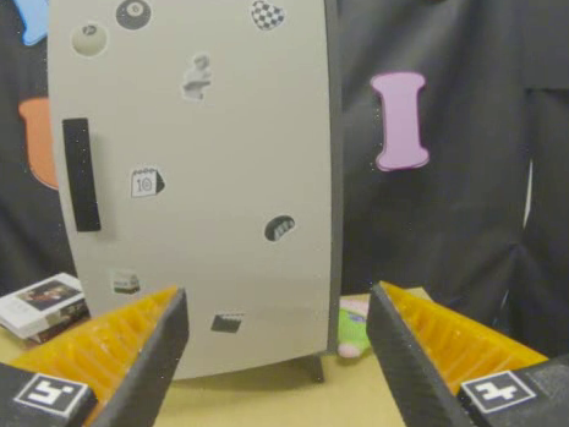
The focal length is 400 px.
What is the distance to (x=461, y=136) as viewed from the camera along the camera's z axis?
42.10 inches

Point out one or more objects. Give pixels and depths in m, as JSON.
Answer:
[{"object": "shoe cabinet", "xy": [206, 121], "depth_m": 0.405}, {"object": "black vertical handle", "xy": [81, 174], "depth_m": 0.376}, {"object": "square black-and-white marker", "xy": [52, 394], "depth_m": 0.072}]

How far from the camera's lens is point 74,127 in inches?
14.18

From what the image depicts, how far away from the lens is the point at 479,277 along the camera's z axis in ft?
4.04

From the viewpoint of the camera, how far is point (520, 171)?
1101 mm

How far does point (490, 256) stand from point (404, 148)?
0.53 meters

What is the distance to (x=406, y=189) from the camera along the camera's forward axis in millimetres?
1114

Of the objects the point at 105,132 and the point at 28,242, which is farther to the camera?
the point at 28,242

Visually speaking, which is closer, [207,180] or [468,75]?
[207,180]

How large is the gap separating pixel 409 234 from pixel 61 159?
3.306 feet

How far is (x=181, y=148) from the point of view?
16.00 inches

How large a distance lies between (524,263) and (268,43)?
123.1 centimetres

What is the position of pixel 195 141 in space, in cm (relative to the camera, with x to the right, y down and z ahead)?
(-9.4, -8.6, 40.9)

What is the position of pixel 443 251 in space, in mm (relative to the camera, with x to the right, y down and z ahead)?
(495, 150, 1190)

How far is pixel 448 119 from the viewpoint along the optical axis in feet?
3.47

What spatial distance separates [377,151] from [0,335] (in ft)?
3.73

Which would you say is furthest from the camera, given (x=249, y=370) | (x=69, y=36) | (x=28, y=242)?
(x=28, y=242)

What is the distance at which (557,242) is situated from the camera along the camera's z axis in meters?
1.06
